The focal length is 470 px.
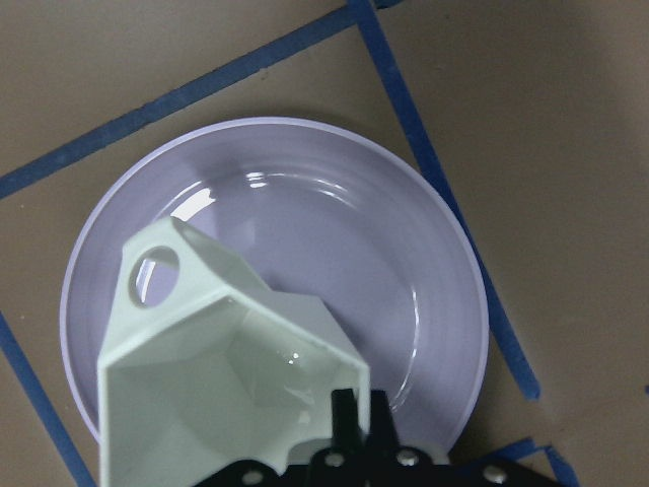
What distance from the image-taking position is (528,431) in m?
0.247

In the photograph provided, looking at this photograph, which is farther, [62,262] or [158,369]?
[62,262]

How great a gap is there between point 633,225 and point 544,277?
1.99 inches

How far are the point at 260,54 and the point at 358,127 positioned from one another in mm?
59

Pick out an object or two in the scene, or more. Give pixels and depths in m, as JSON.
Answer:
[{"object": "squared handle", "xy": [153, 275], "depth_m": 0.229}, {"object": "pale lavender plate", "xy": [407, 255], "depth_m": 0.228}, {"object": "cup", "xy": [223, 345], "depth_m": 0.219}]

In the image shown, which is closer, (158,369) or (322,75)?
(158,369)

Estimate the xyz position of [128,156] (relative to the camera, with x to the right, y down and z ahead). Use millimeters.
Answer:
(-100, -43, 234)

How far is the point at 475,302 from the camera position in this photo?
0.216m

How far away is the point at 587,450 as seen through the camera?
24.8 cm

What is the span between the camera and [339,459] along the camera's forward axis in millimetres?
112

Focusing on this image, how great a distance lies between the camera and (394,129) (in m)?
0.229

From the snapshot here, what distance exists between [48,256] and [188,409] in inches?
4.93

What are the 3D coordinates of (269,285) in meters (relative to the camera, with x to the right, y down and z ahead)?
(-0.030, 0.022, 0.236)

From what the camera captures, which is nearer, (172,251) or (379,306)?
(172,251)

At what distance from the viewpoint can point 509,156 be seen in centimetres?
23.0

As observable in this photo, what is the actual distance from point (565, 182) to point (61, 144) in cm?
25.1

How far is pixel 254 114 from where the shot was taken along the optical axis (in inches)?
9.06

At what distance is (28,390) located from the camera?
250mm
